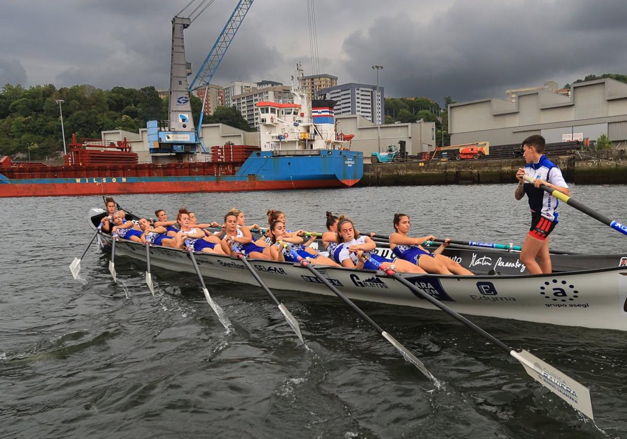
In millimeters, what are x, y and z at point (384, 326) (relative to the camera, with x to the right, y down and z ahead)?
(1263, 1915, 7520)

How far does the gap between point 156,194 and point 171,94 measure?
1596 centimetres

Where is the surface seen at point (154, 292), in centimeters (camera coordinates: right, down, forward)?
(-392, 180, 1043)

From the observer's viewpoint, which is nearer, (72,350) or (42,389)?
(42,389)

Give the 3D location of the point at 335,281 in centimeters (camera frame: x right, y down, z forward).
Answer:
(43, 122, 830)

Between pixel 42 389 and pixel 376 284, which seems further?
pixel 376 284

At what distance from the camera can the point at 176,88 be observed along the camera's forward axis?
54.5 meters

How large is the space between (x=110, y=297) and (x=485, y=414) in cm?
871

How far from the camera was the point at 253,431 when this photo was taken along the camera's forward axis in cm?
469

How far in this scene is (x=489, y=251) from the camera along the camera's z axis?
8.80 metres

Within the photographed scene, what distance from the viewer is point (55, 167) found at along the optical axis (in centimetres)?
4681

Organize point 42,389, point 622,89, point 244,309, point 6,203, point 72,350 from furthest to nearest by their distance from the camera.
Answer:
point 622,89 > point 6,203 > point 244,309 > point 72,350 > point 42,389

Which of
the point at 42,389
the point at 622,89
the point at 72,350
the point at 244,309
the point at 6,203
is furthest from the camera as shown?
the point at 622,89

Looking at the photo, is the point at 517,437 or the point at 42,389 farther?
the point at 42,389

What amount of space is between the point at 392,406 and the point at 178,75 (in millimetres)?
57263

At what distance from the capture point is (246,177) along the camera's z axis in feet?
145

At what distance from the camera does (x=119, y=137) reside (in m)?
74.8

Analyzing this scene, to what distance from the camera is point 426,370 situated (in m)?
5.66

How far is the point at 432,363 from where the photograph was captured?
6113 millimetres

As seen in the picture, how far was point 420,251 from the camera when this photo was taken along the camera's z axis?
799cm

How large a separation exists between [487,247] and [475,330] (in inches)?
137

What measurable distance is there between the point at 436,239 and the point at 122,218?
10.7 meters

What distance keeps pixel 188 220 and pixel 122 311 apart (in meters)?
3.35
